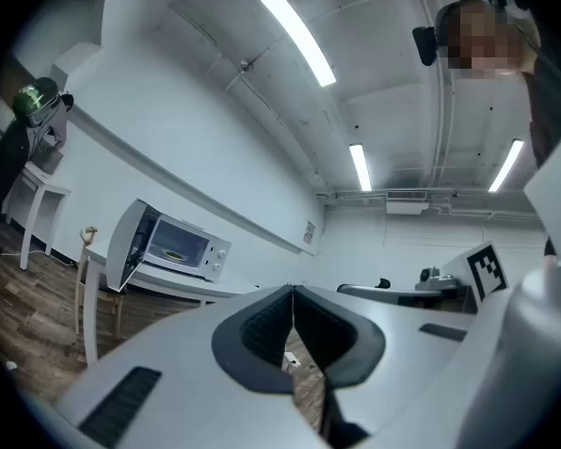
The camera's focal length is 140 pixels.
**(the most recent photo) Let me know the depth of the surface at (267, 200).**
2.48 meters

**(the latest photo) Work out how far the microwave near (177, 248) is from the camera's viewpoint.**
0.83 meters

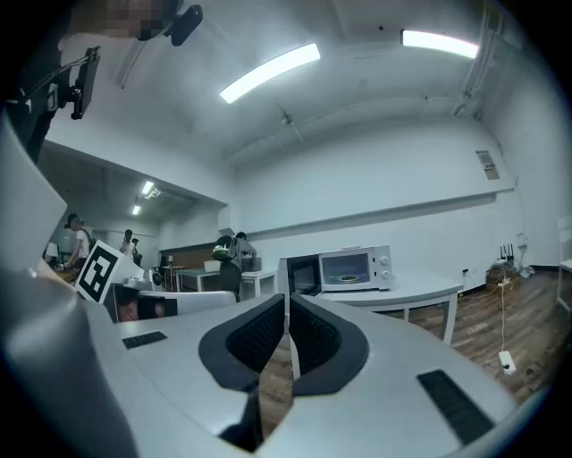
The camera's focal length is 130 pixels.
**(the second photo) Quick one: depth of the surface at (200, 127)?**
1.78 meters

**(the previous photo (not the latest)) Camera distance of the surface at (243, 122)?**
1.95 meters

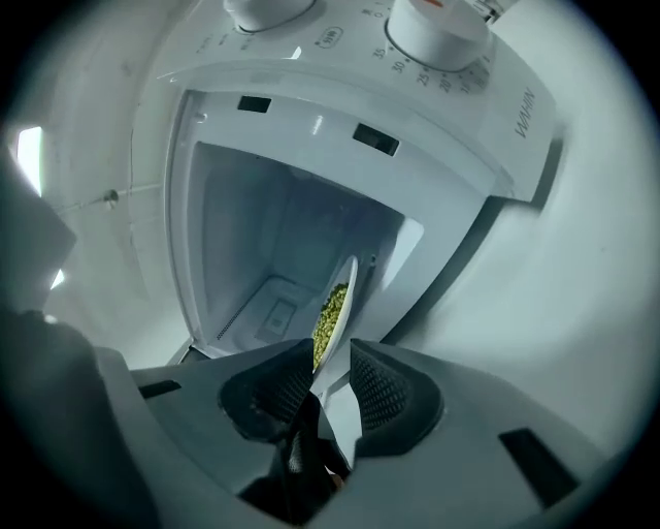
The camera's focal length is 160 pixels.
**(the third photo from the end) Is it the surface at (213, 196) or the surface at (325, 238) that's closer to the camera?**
The surface at (213, 196)

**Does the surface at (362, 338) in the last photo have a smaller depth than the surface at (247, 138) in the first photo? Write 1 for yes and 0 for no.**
1

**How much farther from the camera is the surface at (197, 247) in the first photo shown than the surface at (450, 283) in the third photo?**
0.72 meters

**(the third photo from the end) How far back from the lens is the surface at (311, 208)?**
3.57 meters

